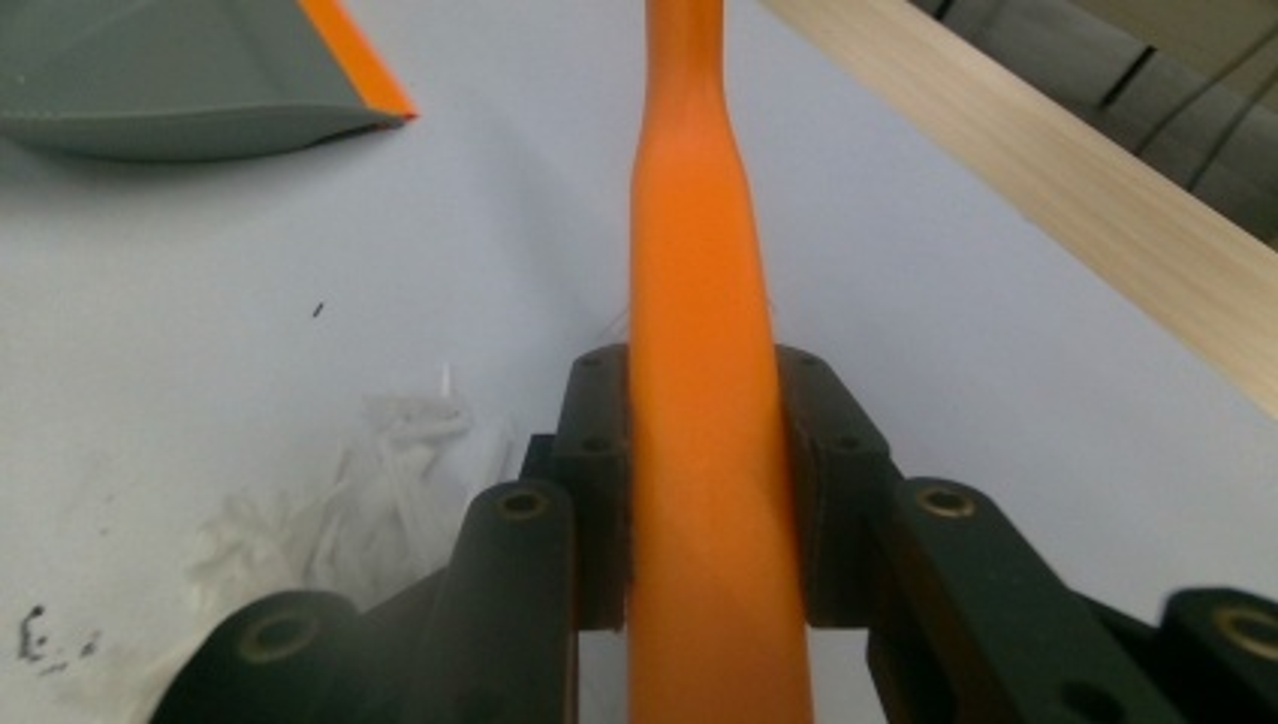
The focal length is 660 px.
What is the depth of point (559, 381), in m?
0.185
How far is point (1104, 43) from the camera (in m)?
1.464
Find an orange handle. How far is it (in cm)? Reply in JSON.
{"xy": [715, 607], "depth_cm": 7.6}
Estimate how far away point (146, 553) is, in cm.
15.4
